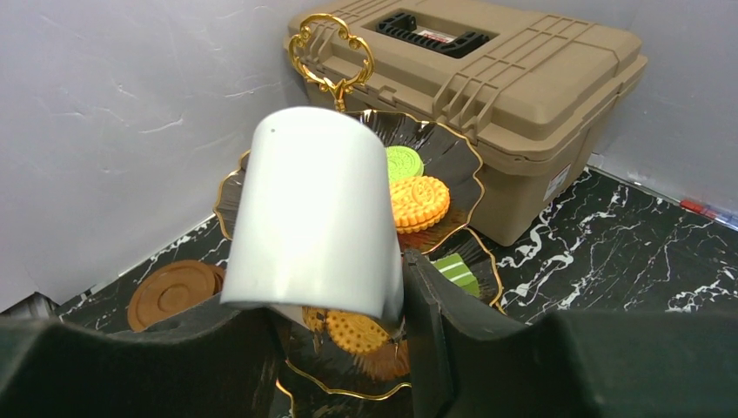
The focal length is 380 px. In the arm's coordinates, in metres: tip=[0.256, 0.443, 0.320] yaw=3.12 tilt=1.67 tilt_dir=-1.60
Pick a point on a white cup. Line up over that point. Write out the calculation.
White cup: at (314, 210)
Spot straight below the gripper: (349, 257)
Gap right in the image ≈ -0.001 m
Gap up in the image ≈ -0.021 m (as if seen from straight overhead; perspective puts the point's pixel above the landing spot)
Image right, in the arm's axes = (cos(yaw), sin(yaw)) = (cos(3.12), sin(3.12)) = (-1.000, 0.022)
Image up, in the arm's axes = (-sin(yaw), cos(yaw)) = (-0.022, -1.000)
Move = gap right * image right + gap up * image up = -0.001 * (-1.000, 0.022) + (-0.021) * (-0.022, -1.000) = (0.001, 0.021) m
Target = tip + move = (0.256, 0.443) + (0.001, 0.021) = (0.257, 0.464) m
Distance to move = sqrt(0.001^2 + 0.021^2) = 0.021 m
Lined up already (within 0.02 m)? 0.021 >= 0.02, so no
